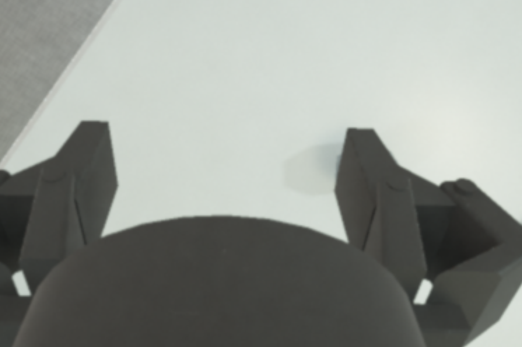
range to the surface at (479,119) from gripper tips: 0.135 m
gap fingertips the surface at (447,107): 0.120 m
